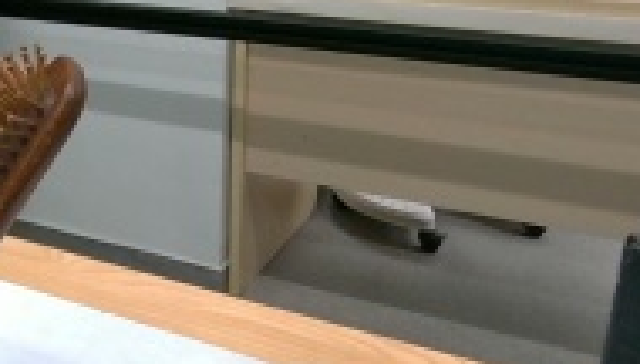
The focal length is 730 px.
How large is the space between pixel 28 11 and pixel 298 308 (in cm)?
89.1

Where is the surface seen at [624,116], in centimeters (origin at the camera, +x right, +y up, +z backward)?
(50.5, 10.8, -134.9)

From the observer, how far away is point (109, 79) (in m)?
1.602

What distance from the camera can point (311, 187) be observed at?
2.147 meters

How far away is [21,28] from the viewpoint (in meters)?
1.638

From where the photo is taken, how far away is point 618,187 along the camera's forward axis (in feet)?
4.578

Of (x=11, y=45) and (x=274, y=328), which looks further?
(x=11, y=45)

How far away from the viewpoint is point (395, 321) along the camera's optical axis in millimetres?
1715

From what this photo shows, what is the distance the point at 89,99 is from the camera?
1.629 m

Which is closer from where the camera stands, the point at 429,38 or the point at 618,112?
the point at 429,38

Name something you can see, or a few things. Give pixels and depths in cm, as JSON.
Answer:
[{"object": "desk", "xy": [530, 119], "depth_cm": 139.8}]

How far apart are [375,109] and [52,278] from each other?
3.256 ft

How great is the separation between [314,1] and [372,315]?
0.736 m

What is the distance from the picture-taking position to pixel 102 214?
1.715 m

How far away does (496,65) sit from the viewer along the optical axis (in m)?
1.062

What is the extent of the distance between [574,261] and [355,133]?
2.907 ft

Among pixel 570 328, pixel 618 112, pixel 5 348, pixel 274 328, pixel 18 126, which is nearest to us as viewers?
pixel 18 126

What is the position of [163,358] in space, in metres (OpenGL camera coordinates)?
(-0.101, -0.114, -0.457)
